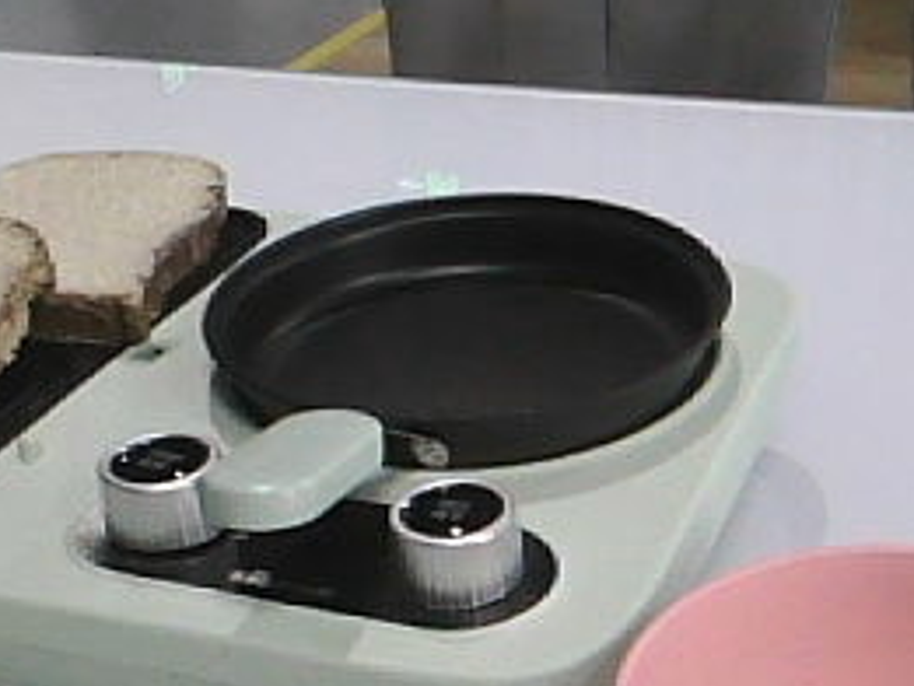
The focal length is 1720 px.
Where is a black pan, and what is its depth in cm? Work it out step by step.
Location: (509, 327)
Edges: (208, 344), (722, 317)
Size in pixels = √((722 - 208)² + (344 - 317)²) = 515 px
Actual size ≈ 15.7 cm
Distance from the camera = focal length · actual size / size in pixels = 1720 · 15.7 / 515 = 52.4 cm
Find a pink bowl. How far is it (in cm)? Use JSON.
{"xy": [803, 659], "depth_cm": 43.5}
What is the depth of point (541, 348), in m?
0.556
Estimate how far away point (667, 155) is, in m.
0.859
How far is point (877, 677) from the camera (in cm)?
43.7
